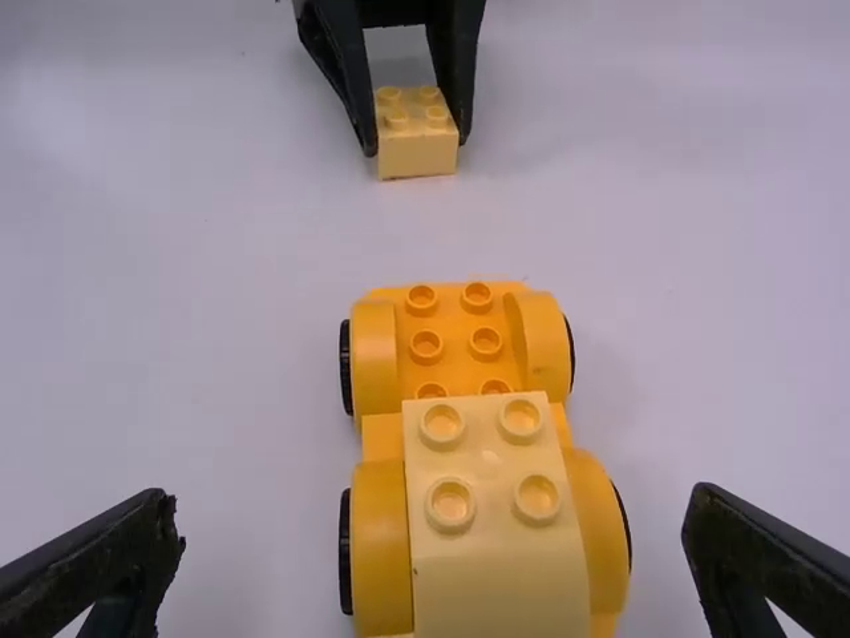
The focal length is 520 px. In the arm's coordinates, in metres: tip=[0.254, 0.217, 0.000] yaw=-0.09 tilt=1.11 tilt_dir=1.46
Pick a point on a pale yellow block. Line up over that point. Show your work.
Pale yellow block: pixel (494, 531)
Going straight down, the gripper lands at: (430, 517)
Error right in the picture ≈ 0.011 m
Error up in the picture ≈ -0.003 m
Picture right, in the arm's axes = (cos(yaw), sin(yaw)) = (cos(-0.09), sin(-0.09)) = (0.996, -0.090)
Picture up, in the arm's axes = (-sin(yaw), cos(yaw)) = (0.090, 0.996)
Move = error right × picture right + error up × picture up = 0.011 × (0.996, -0.090) + (-0.003) × (0.090, 0.996) = (0.011, -0.004) m
New position = tip + move = (0.254, 0.217) + (0.011, -0.004) = (0.265, 0.213) m
Length of the move = √(0.011² + (-0.004)²) = 0.012 m
Lined up before moving (within 0.02 m)? 0.012 < 0.02, so yes
